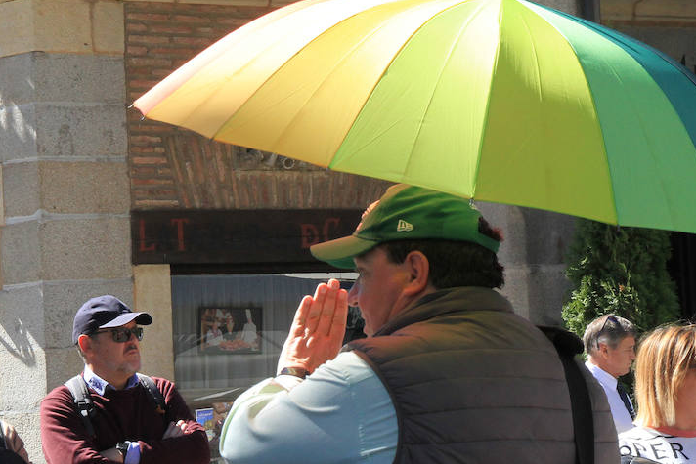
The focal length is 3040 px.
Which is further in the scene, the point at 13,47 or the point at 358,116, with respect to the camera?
the point at 13,47

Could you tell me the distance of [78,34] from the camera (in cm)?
1895

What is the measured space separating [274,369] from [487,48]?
13.7 metres

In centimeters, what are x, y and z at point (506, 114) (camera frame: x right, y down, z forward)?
(31, -23, 596)

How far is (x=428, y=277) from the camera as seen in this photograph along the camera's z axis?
20.9ft

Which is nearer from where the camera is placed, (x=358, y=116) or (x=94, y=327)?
(x=358, y=116)

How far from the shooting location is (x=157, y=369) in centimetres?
1904

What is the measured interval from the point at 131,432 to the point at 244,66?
492cm

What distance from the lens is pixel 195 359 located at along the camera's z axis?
64.7 feet

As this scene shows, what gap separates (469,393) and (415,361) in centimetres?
13

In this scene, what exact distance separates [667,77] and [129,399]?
5290 mm

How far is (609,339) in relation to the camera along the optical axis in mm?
14192

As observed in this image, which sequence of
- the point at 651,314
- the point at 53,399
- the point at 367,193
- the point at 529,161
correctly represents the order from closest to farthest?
1. the point at 529,161
2. the point at 53,399
3. the point at 651,314
4. the point at 367,193

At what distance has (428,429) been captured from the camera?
580 centimetres

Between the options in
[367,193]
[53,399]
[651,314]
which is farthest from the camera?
[367,193]

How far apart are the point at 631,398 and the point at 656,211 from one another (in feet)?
33.6

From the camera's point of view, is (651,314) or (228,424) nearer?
(228,424)

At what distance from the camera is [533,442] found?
19.8 ft

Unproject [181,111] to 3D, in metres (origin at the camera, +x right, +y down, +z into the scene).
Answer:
(-0.37, -0.27, 6.76)

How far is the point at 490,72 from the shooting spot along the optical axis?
6006 mm

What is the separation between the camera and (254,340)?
2009cm

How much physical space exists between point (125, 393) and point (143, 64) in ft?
25.6

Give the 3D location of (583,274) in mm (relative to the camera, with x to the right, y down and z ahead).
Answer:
(1327, 243, 17162)
